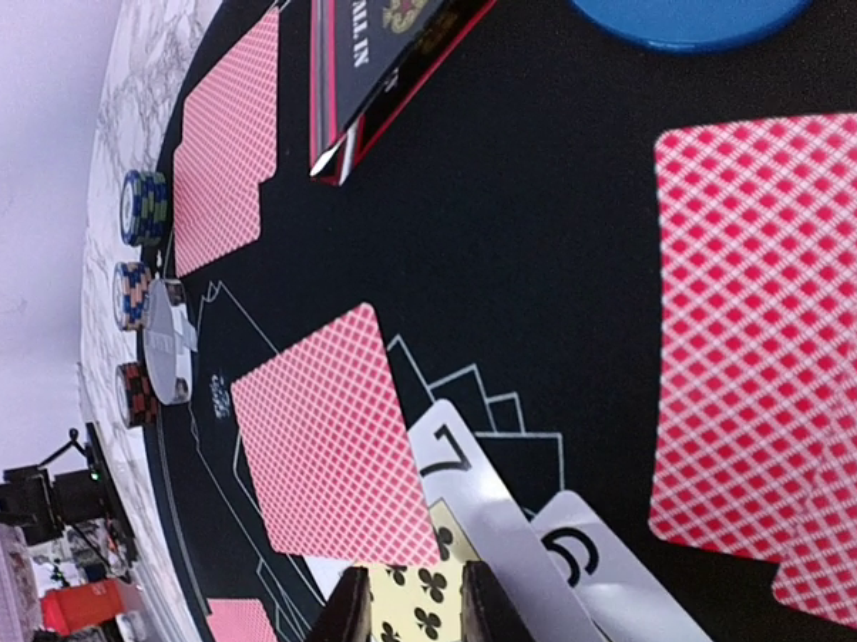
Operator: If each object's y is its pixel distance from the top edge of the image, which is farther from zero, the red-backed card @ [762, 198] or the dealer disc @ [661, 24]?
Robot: the red-backed card
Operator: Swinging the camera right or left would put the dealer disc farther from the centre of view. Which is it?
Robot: left
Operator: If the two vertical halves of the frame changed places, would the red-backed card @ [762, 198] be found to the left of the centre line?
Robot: yes
